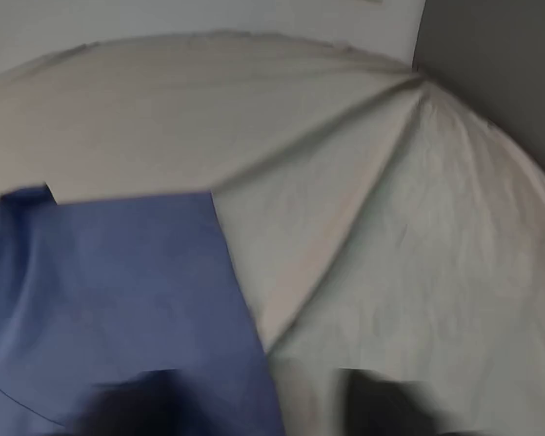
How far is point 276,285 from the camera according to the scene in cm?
15.0

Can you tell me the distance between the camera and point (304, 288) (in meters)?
0.151

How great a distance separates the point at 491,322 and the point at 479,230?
10.0 centimetres

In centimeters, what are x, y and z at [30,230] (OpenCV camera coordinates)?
(-23.5, 0.4, 20.3)

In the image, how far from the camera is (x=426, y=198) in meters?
0.233

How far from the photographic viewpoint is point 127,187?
203 millimetres

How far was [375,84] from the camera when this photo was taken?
49.2 centimetres

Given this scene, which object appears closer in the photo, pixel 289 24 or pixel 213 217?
pixel 213 217

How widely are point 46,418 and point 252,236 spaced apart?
19.0 cm

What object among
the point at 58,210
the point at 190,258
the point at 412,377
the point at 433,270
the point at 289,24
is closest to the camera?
the point at 412,377

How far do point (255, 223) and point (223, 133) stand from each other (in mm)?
132

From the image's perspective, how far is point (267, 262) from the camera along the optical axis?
16.1cm

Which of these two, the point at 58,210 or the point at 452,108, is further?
the point at 452,108

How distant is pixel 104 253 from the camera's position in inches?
7.77

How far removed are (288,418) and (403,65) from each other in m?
1.043

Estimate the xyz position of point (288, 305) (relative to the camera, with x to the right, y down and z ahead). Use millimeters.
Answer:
(9, 46, 142)

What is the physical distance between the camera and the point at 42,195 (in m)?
0.201

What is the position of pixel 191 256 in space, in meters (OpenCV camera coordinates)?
(-0.062, 0.028, 0.203)

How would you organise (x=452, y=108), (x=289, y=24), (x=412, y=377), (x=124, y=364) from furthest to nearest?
(x=289, y=24) → (x=452, y=108) → (x=124, y=364) → (x=412, y=377)

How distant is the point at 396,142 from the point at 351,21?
82.3 cm

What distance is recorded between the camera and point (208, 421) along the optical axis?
0.121m

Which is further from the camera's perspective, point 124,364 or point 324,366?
point 124,364

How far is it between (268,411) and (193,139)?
0.240m
